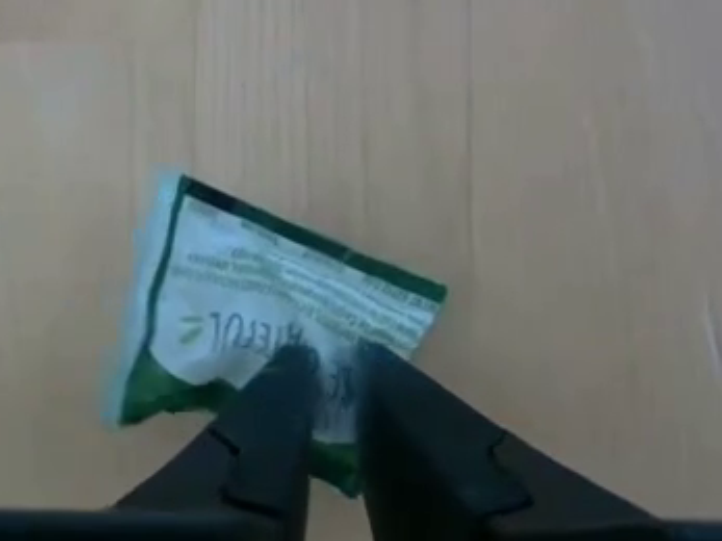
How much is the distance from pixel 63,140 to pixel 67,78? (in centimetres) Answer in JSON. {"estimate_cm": 1.1}
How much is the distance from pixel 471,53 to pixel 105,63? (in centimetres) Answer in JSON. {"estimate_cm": 6.2}
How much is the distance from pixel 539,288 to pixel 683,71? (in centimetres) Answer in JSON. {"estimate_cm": 4.2}
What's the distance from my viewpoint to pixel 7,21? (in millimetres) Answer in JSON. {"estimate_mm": 108}
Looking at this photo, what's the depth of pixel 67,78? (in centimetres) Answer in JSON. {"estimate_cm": 10.8}
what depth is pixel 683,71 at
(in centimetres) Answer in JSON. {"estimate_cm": 11.8}
